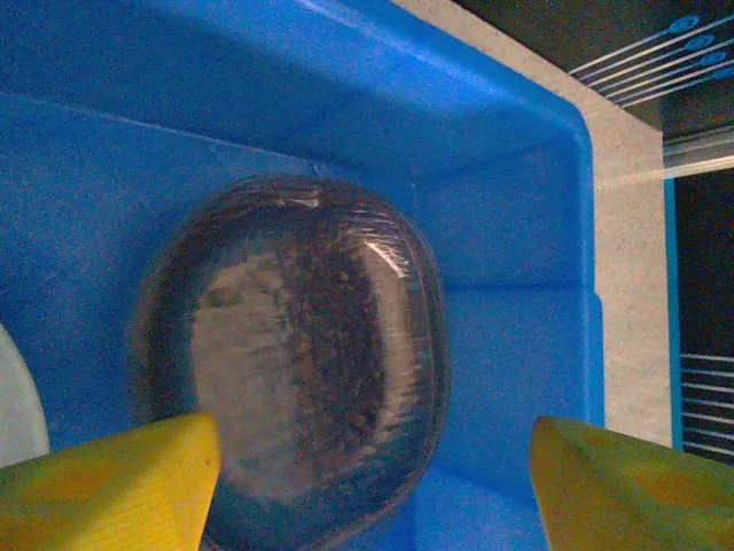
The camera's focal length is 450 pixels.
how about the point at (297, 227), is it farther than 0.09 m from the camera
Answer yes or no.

Yes.

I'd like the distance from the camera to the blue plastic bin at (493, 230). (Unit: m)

0.209 m.

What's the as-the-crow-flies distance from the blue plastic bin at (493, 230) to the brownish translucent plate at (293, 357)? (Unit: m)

0.108 m.

